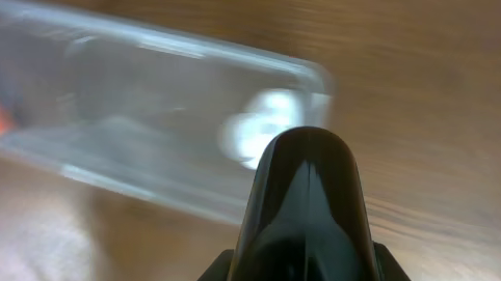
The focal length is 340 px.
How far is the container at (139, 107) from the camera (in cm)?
39.9
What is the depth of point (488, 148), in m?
0.312
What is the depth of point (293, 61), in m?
0.339
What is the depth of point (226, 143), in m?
0.365
